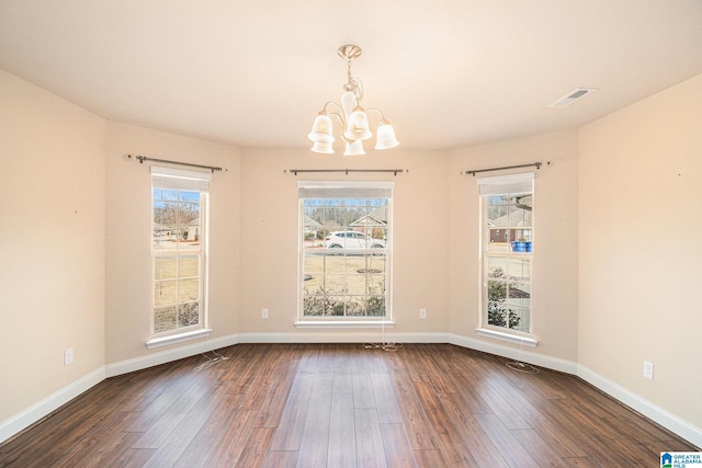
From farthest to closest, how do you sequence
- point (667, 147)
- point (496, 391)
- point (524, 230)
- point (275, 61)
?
point (524, 230), point (496, 391), point (667, 147), point (275, 61)

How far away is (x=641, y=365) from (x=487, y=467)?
1751mm

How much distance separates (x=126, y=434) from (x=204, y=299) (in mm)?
1767

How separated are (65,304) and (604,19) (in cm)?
426

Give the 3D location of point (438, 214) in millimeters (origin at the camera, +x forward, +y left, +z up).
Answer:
(4262, -1153, 261)

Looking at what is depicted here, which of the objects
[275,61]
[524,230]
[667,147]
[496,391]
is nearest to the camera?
[275,61]

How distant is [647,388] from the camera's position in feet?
8.57

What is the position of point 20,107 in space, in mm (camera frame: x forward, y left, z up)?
(2369, 2431, 927)

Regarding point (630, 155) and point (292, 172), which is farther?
point (292, 172)

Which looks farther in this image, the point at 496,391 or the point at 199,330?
the point at 199,330

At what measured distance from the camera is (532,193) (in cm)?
364

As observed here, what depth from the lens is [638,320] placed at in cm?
270

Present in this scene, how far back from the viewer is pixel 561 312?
345 centimetres

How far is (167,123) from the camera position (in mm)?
3295

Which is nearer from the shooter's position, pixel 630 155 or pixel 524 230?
pixel 630 155

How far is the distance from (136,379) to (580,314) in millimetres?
4536

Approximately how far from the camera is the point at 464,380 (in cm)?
317

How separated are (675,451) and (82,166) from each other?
16.9 ft

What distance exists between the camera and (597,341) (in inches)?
123

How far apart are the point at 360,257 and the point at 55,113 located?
130 inches

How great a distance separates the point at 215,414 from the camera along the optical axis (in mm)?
2557

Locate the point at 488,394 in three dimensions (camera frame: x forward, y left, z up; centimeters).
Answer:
(292, -125, -145)

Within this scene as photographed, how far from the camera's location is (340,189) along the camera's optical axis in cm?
420
